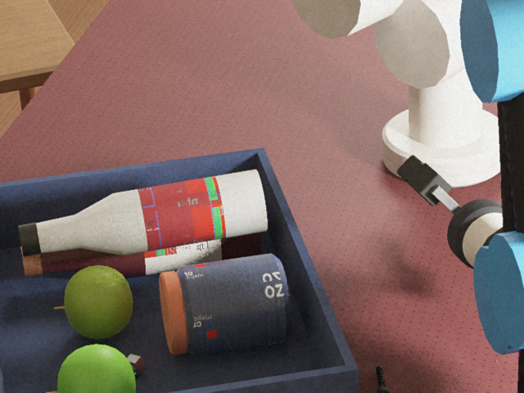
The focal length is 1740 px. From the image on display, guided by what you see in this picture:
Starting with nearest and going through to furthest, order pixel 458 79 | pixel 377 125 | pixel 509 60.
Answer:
pixel 509 60 → pixel 458 79 → pixel 377 125

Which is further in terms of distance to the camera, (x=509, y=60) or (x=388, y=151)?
(x=388, y=151)

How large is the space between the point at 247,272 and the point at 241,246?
13.5 centimetres

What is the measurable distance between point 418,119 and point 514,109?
1.790 feet

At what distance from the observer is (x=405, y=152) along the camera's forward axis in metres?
1.843

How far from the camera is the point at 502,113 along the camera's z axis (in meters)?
1.333

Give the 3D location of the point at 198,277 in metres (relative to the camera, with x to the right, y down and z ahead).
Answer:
(-0.057, 0.072, 1.558)

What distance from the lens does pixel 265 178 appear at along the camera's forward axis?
174.2cm

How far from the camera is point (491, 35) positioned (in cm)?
127.2

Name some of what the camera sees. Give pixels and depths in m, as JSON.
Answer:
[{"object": "bottle", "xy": [157, 218], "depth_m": 1.624}]

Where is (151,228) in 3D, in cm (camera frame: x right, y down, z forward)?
(-10.4, 3.0, 162.5)

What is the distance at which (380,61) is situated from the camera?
2.116 meters

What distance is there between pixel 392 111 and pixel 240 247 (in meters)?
0.379

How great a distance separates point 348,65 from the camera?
6.922 ft

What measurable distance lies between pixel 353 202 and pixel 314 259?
0.388ft

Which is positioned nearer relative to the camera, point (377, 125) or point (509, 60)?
point (509, 60)

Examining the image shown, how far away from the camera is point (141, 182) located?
69.44 inches

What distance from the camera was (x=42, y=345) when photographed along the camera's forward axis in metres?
1.618
